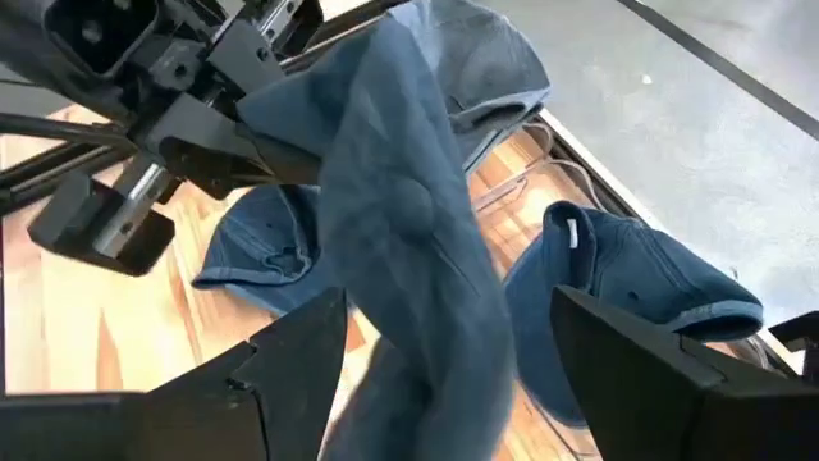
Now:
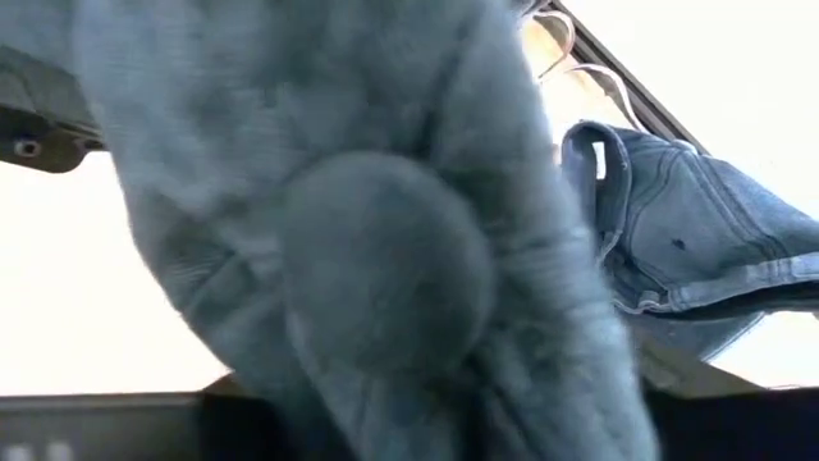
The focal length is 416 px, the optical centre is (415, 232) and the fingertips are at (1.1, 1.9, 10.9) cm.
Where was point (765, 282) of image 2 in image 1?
[693, 319]
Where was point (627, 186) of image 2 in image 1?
[594, 252]
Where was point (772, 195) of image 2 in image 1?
[695, 256]
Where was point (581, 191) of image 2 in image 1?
[559, 256]
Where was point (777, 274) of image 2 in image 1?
[701, 313]
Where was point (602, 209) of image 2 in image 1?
[574, 270]
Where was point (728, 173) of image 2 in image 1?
[664, 240]
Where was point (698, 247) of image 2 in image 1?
[646, 297]
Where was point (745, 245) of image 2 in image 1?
[680, 294]
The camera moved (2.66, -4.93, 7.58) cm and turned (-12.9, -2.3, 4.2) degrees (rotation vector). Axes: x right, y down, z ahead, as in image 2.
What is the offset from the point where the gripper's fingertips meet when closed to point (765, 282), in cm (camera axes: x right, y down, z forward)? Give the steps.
Same point in image 1: (693, 319)
Lens distortion: small
With the camera's turn undone = (693, 319) rotated by (12.9, 2.3, -4.2) degrees = (715, 204)
Parallax in y = 204 - 282 = -78 px
Pixels from centre = 204 - 232 = -28 px
Depth = (focal length * move down - pixels from centre * move ahead) / parallax = (416 * (-4.93) - (-28) * 7.58) / (-78) = (-2050.88 - (-212.24)) / (-78) = -1838.64 / (-78) = 23.6 cm
Right of the camera: about 20.1 cm
Down from the camera: about 2.9 cm
From the fingertips = (right, down, depth) - fingertips = (20.1, 2.9, 23.6) - (1.1, 1.9, 10.9) = (19.0, 1.0, 12.7) cm
Between the fingers? no
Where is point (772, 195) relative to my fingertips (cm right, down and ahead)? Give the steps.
Same point in image 1: (695, 256)
Lens distortion: small
With the camera's turn undone = (695, 256) rotated by (12.9, 2.3, -4.2) degrees = (723, 139)
Parallax in y = 139 - 195 = -56 px
Pixels from centre = 139 - 232 = -93 px
Depth = (focal length * move down - pixels from centre * move ahead) / parallax = (416 * (-4.93) - (-93) * 7.58) / (-56) = (-2050.88 - (-704.94)) / (-56) = -1345.94 / (-56) = 24.0 cm
Right of the camera: about 20.9 cm
Down from the camera: about -2.1 cm
From the fingertips = (right, down, depth) - fingertips = (20.9, -2.1, 24.0) - (1.1, 1.9, 10.9) = (19.8, -4.0, 13.1) cm
Between the fingers? no
